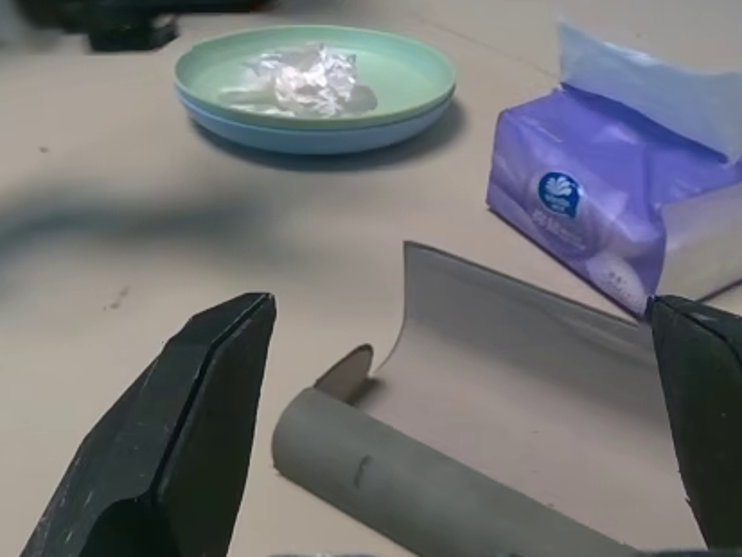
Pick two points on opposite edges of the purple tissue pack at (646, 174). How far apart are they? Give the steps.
True size ≈ 10.5 cm
Edges: (577, 272), (717, 76)
Size in pixels = √((717 - 577)² + (272 - 76)²) = 241 px
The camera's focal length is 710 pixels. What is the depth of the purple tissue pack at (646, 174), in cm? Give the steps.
Distance = focal length × true size / size in pixels = 710 × 10.5 / 241 = 30.9 cm
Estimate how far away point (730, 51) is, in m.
0.672
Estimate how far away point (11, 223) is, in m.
0.354
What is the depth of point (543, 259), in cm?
35.3
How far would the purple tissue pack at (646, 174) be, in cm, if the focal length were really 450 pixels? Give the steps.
Distance = focal length × true size / size in pixels = 450 × 10.5 / 241 = 19.6 cm
